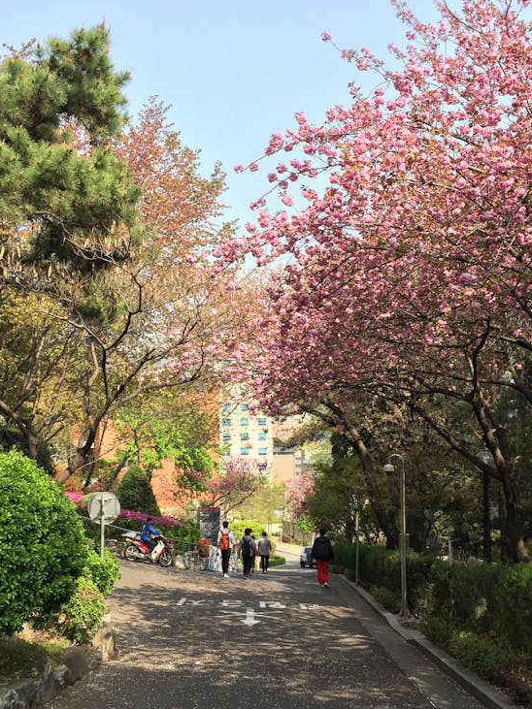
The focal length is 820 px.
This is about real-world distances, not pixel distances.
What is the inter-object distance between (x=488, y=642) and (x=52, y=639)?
554cm

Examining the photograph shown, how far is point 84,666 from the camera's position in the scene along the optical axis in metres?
9.88

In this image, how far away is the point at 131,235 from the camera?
14300 mm

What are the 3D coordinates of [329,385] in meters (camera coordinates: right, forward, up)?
(1.20, 15.39, -0.58)

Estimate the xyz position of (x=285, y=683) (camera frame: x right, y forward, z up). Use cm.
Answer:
(23, 959, -385)

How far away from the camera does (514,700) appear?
8.32 m

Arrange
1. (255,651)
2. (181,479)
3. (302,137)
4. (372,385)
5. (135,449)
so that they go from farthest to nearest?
(181,479) → (135,449) → (372,385) → (255,651) → (302,137)

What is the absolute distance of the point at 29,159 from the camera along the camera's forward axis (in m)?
12.4

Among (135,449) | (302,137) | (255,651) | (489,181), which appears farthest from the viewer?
(135,449)

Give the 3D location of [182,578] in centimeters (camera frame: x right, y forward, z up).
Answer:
(-256, 2518, -691)

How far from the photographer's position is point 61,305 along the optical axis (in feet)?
51.8

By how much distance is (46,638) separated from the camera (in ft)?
33.0

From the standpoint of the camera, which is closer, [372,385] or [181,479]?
[372,385]

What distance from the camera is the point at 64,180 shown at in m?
12.6

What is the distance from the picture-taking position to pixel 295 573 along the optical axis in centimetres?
4226

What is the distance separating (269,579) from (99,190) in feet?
65.2

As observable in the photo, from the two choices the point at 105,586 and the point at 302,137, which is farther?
the point at 105,586

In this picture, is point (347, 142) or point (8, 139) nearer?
point (347, 142)

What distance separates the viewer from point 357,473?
30764 mm

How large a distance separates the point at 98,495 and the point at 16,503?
777 cm

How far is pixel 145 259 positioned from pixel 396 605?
9.67 metres

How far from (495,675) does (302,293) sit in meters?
5.44

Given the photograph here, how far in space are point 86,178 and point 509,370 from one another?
8.01 metres
